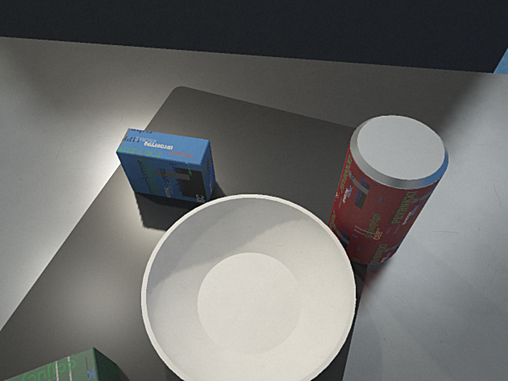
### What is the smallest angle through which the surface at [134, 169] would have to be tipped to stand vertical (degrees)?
0

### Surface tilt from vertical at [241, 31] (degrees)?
0

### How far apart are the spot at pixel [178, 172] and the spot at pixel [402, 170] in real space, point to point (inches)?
7.5

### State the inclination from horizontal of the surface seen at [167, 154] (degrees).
0

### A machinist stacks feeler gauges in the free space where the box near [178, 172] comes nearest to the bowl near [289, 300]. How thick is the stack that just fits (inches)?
1.0

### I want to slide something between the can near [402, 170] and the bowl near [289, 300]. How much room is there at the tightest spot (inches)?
0.4

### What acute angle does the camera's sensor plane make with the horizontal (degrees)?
35

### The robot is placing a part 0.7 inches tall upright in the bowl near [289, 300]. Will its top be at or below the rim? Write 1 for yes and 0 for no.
1

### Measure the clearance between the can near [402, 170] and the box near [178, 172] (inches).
4.6

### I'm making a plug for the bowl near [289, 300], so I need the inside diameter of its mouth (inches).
6.0

